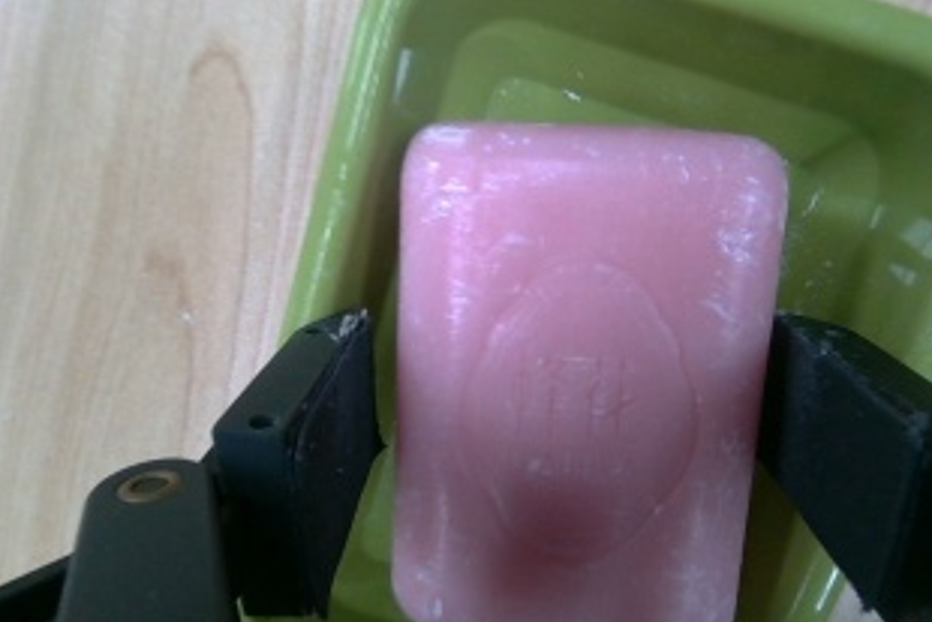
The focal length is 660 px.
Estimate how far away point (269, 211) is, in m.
0.129
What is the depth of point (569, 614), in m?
0.085
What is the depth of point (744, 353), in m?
0.078
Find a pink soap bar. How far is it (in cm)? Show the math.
Location: (593, 235)
Edges: (398, 380), (758, 396)
Apparent size = √((758 − 398)² + (396 − 380)²) = 360 px
Real size ≈ 4.5 cm
Distance = focal length × real size / apparent size = 660 × 4.5 / 360 = 8.2 cm
